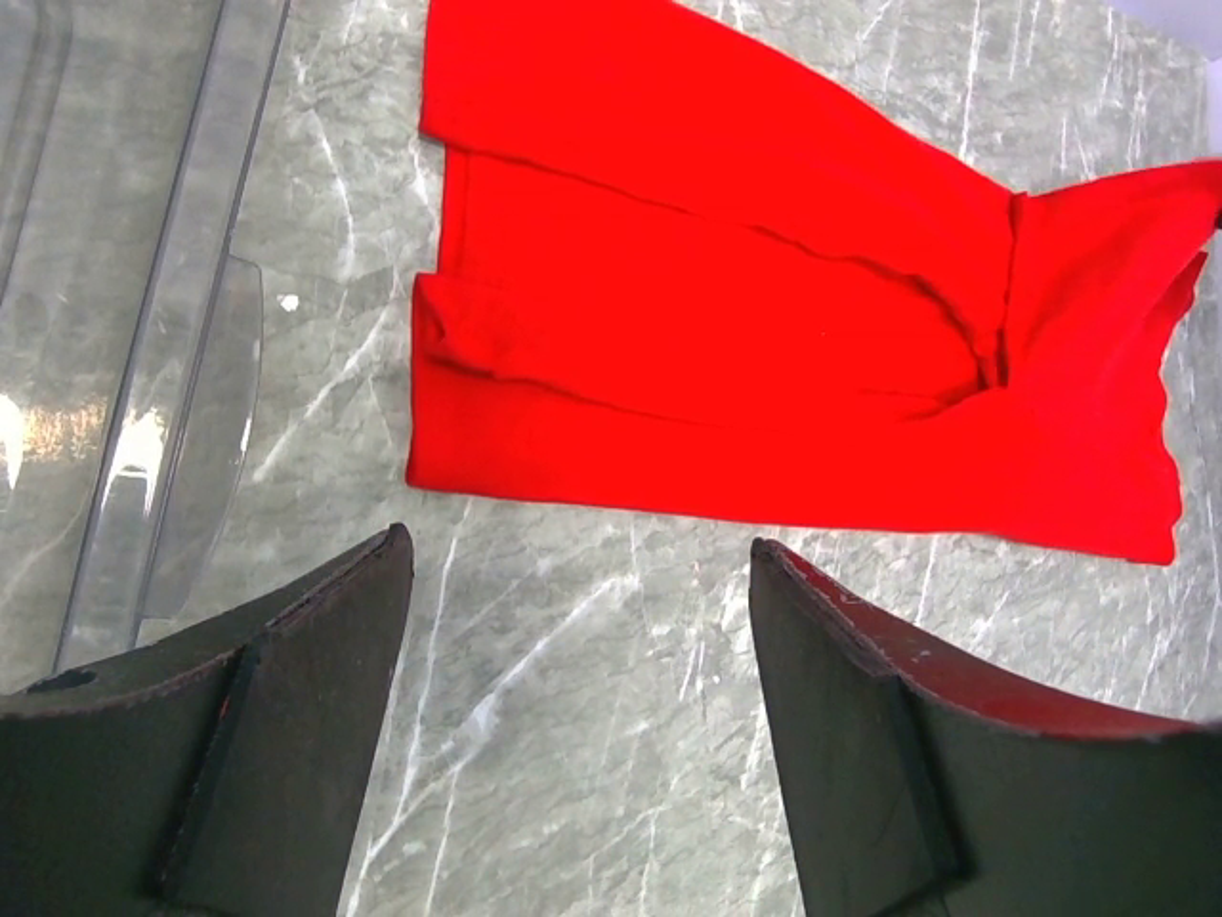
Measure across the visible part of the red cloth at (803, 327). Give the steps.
Physical size ≈ 24.1 cm
Edge pixels: (784, 521), (828, 80)
Apparent size = sqrt((828 - 784)^2 + (521 - 80)^2) = 443 px
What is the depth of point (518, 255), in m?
0.319
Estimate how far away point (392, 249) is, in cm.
29.5
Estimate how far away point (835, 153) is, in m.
0.406
